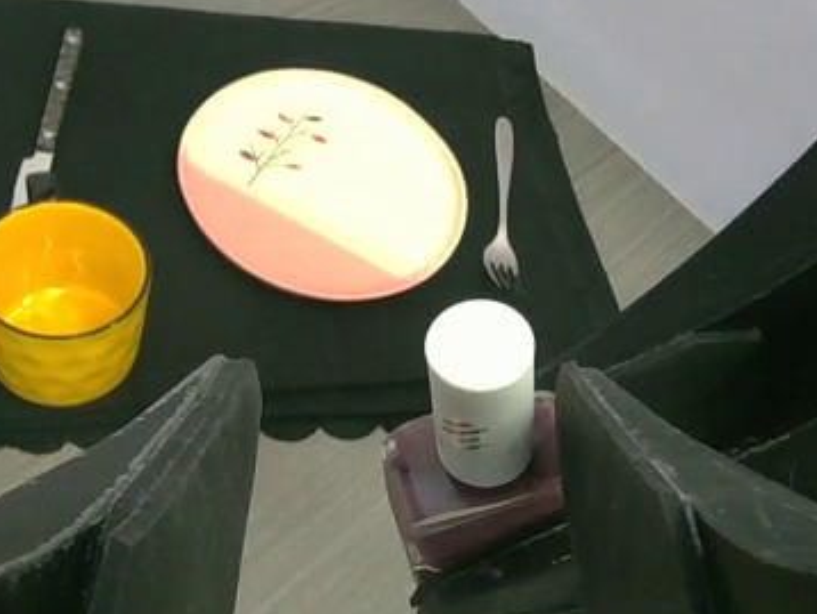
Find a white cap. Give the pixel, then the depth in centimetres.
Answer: (x=484, y=380), 12.2 cm
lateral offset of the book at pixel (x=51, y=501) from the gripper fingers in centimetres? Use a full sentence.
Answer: I can't tell, because I don't see any book.
